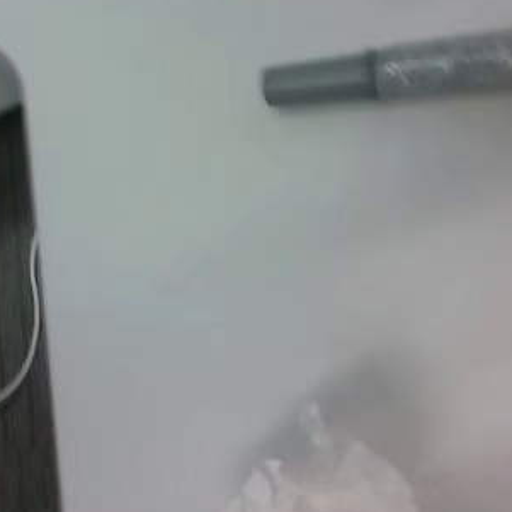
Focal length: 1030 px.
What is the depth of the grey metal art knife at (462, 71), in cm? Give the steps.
Physical span ≈ 1.6 cm
Edge pixels: (459, 35), (465, 95)
Apparent span = √((465 - 459)² + (95 - 35)²) = 60 px
Depth = focal length × physical span / apparent span = 1030 × 1.6 / 60 = 27.5 cm
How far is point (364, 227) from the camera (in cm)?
26.6
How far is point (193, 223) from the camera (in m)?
0.291
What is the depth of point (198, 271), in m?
0.282
